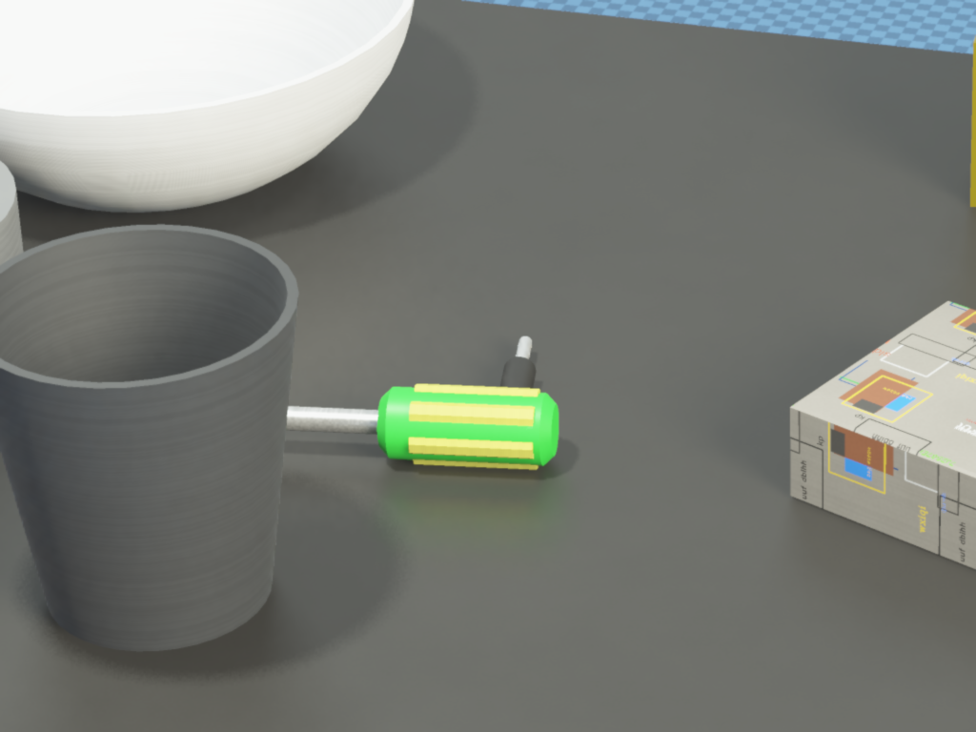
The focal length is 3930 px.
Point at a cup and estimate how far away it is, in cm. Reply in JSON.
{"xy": [148, 457], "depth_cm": 103.0}
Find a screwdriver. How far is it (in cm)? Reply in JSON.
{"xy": [450, 425], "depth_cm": 113.7}
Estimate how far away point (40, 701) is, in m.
1.054
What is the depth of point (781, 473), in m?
1.138
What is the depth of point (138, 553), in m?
1.050
